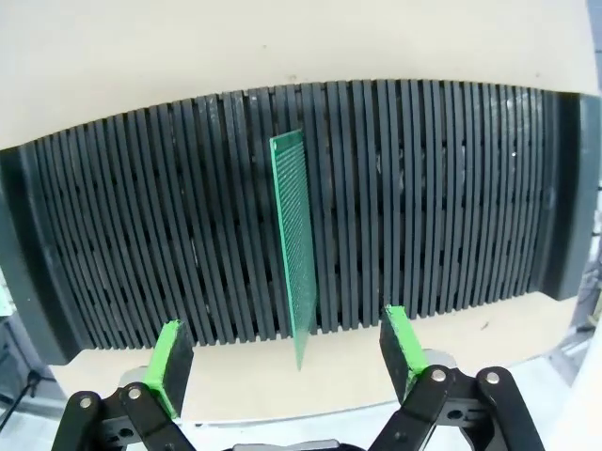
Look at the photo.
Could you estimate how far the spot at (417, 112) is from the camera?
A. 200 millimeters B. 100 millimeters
A.
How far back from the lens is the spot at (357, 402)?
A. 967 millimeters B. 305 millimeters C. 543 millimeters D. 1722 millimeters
B.
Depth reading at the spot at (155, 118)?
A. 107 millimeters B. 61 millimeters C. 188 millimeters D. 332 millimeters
C.
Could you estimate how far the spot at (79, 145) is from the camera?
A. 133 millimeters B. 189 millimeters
B.
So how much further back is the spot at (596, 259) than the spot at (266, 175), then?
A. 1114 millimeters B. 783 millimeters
A.
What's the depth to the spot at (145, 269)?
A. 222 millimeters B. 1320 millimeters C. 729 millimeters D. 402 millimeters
A.
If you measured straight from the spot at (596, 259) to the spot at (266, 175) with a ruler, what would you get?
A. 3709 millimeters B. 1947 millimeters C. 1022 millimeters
B.
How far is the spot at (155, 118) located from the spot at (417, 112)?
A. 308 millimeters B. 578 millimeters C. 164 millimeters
C.
